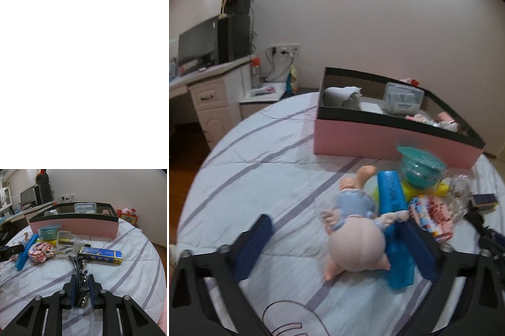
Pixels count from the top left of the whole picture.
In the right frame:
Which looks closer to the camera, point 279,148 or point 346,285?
point 346,285

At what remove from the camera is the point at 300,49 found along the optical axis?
97.6 cm

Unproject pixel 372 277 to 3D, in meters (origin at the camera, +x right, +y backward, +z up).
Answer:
(0.027, -0.096, -0.081)

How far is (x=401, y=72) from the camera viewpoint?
113.5cm

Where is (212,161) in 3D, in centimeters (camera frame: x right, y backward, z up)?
(-15.2, -15.0, 0.9)

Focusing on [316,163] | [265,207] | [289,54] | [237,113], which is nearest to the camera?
[265,207]

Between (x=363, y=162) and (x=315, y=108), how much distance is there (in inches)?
5.77

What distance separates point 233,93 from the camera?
784mm

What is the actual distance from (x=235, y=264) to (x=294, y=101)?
0.286 meters

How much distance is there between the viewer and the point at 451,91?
4.001 ft

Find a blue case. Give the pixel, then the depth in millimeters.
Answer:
(391, 196), 125 millimeters

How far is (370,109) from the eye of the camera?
237mm

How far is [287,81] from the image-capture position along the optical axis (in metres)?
1.007

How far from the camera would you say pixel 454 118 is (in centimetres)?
25.7

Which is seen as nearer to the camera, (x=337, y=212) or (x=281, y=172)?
(x=337, y=212)

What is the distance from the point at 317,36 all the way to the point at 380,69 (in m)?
0.590

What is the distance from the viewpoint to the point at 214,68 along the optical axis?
59.4 cm

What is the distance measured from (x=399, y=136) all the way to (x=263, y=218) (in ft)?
0.519
